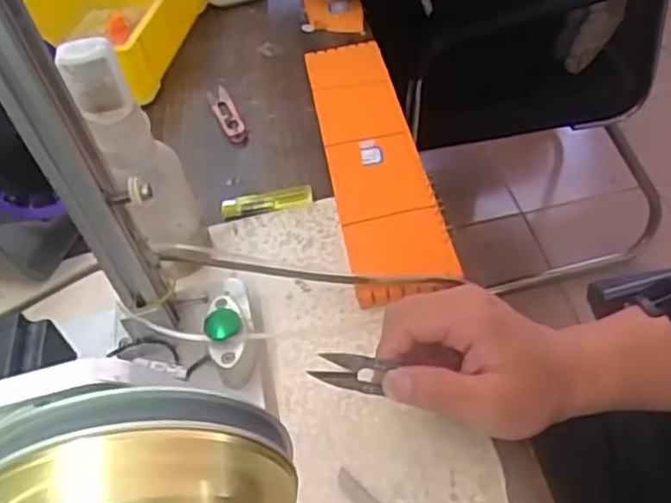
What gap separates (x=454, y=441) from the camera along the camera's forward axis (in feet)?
1.385

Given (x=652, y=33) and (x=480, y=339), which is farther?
(x=652, y=33)

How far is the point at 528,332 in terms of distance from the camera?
39.7 cm

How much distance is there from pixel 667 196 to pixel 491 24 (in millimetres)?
857

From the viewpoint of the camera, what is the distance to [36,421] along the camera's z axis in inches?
9.24

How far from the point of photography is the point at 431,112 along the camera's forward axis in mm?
1018

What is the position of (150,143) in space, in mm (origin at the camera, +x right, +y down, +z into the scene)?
(-129, -78, 483)

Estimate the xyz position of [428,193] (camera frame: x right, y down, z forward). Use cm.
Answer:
(7.9, -4.9, 55.4)

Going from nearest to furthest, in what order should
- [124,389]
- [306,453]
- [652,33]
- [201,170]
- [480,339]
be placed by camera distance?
[124,389] → [480,339] → [306,453] → [201,170] → [652,33]

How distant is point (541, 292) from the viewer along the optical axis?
128.3 cm

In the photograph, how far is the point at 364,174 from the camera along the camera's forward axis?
1.910ft

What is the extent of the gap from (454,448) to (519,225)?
1022 millimetres

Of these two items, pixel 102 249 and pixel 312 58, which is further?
pixel 312 58

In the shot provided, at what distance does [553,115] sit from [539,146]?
543 mm

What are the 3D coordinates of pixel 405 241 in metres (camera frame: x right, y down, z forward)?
(0.056, -0.008, 0.522)

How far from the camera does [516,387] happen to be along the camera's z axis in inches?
14.97

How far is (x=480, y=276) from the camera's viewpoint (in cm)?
130.5

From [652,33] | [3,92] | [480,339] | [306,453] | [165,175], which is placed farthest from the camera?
[652,33]

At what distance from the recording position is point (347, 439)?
0.439 m

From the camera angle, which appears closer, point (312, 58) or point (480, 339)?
point (480, 339)

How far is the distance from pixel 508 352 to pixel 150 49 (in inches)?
19.68

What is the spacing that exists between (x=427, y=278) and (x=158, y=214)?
0.203 m

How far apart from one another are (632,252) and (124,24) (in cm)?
98.6
